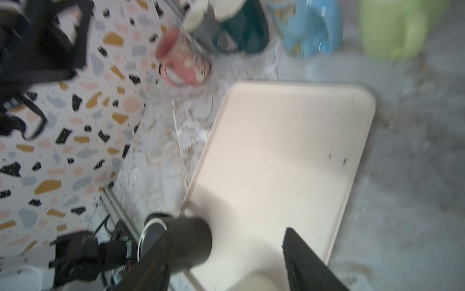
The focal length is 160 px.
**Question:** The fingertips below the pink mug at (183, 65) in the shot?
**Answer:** yes

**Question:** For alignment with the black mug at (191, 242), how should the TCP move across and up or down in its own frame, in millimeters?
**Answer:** left by 58 millimeters / down by 166 millimeters

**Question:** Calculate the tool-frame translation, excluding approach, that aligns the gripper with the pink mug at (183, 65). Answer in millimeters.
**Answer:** left by 106 millimeters / up by 67 millimeters

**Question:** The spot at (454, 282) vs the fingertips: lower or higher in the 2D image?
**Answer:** lower

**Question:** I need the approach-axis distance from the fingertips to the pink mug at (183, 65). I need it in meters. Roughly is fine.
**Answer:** around 0.38 meters

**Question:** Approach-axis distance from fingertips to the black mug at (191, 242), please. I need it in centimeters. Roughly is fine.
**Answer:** around 11 centimeters

